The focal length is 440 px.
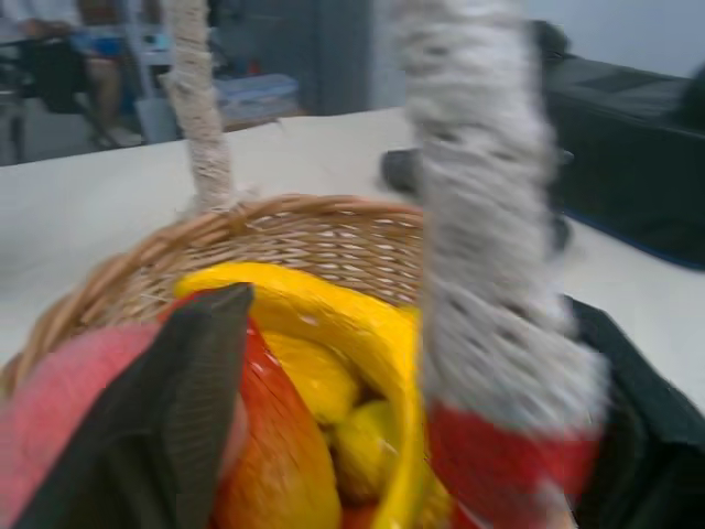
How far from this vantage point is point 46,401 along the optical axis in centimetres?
9.9

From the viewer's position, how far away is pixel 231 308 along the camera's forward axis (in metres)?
0.09

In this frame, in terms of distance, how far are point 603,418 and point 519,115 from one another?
4.6 cm

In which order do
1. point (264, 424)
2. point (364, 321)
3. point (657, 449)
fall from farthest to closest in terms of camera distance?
point (364, 321) > point (264, 424) > point (657, 449)

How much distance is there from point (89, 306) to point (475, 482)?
156mm

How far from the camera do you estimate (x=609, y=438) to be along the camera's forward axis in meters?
0.06

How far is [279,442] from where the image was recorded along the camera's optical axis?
127 mm

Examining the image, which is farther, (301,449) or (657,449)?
(301,449)

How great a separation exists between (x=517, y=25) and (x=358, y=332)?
0.472 feet

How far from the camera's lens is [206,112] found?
188 mm

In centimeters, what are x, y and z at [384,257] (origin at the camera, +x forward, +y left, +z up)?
(25.5, -2.3, 0.3)

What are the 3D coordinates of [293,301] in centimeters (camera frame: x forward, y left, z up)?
(19.7, 2.4, -1.8)

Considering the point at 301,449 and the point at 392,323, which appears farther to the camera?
the point at 392,323

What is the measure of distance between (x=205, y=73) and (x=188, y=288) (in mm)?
91

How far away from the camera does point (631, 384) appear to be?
61 millimetres

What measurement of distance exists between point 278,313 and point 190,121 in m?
0.09

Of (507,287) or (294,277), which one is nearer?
(507,287)

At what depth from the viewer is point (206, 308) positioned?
8.1cm

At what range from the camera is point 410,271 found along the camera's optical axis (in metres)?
0.25

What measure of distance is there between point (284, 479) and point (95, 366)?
0.06m

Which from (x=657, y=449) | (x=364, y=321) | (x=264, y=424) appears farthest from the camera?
(x=364, y=321)

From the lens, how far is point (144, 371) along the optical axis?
0.07 meters

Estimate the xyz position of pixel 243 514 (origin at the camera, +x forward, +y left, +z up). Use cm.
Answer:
(11.6, 2.7, -6.8)
